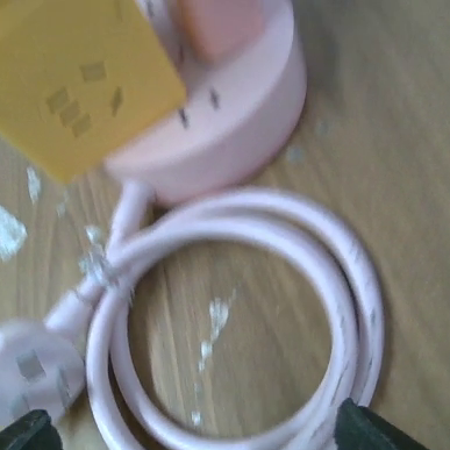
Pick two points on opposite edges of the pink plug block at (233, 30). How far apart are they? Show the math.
True size ≈ 2.8 cm
Endpoints: (183, 30), (262, 30)
Size in pixels = 262 - 183 = 79 px
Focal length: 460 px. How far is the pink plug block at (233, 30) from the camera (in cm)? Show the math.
Distance = focal length · true size / size in pixels = 460 · 2.8 / 79 = 16.3 cm
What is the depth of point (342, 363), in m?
0.13
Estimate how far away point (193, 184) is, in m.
0.17
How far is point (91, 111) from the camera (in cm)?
14.8
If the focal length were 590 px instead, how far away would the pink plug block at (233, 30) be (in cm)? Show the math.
Distance = focal length · true size / size in pixels = 590 · 2.8 / 79 = 20.9 cm
